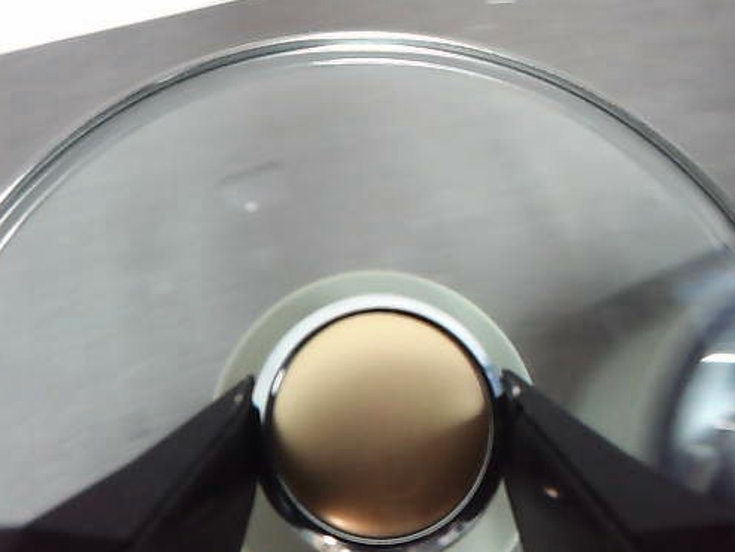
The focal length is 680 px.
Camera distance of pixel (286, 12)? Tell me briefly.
In this image, the depth of pixel (286, 12) is roughly 51.2 centimetres.
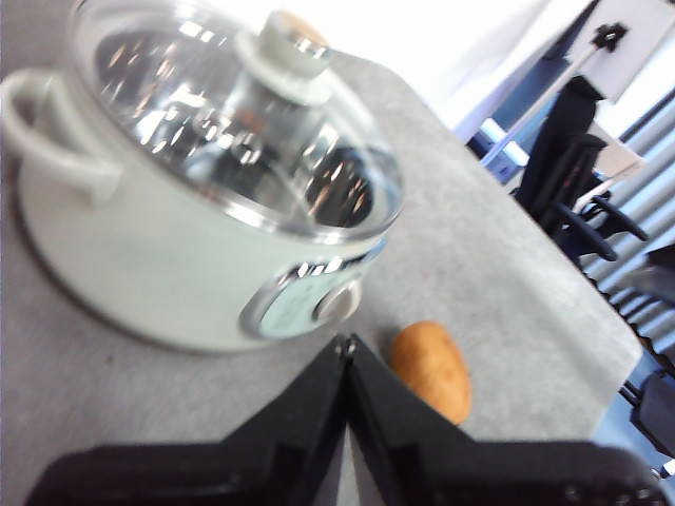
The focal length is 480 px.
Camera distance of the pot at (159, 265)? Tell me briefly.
In this image, the depth of the pot at (159, 265) is roughly 26.8 centimetres.
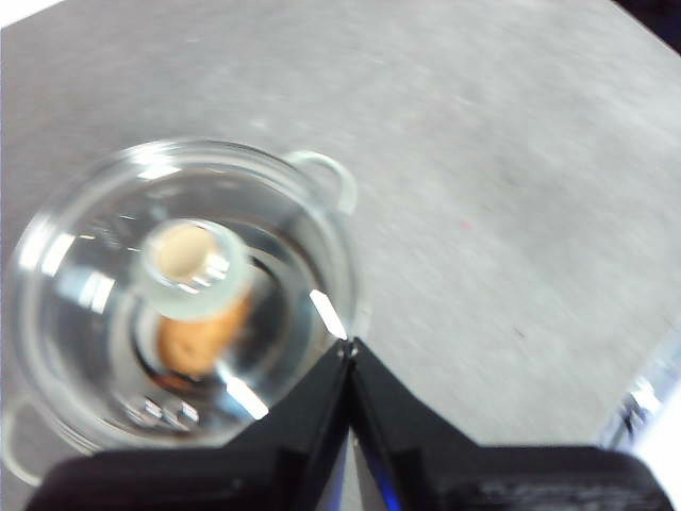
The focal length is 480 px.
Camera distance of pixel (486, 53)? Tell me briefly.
In this image, the depth of pixel (486, 53) is roughly 66.1 centimetres.
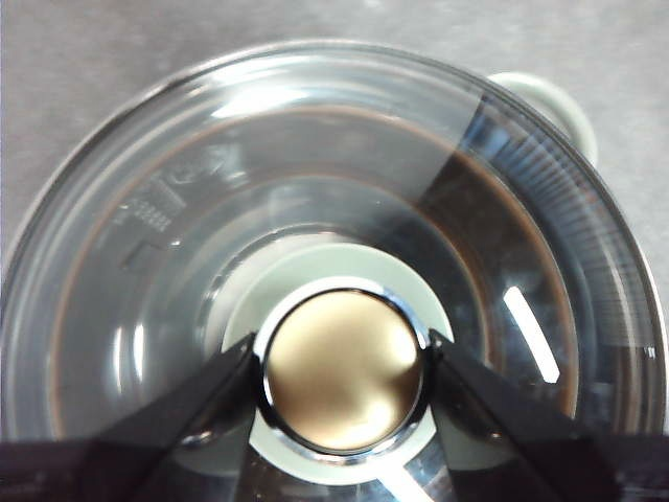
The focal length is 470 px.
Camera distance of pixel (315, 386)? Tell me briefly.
In this image, the depth of pixel (315, 386) is roughly 9.8 centimetres.
